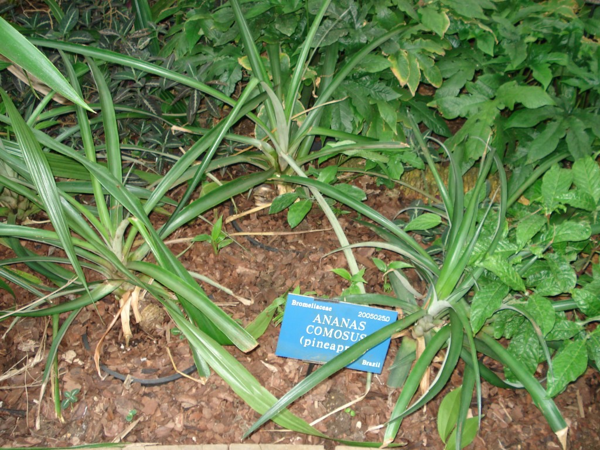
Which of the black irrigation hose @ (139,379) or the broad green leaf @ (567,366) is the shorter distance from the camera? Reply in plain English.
That's the broad green leaf.
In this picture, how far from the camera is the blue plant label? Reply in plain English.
104.2 cm or so.
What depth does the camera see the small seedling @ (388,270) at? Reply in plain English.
That's 109.8 cm.
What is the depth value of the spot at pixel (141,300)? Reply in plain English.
It's roughly 114.9 cm from the lens.
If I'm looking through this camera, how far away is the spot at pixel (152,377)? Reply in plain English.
110.6 cm.
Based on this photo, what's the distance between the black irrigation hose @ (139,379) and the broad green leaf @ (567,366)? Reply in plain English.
~61.5 cm
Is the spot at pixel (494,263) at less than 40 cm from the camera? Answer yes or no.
no
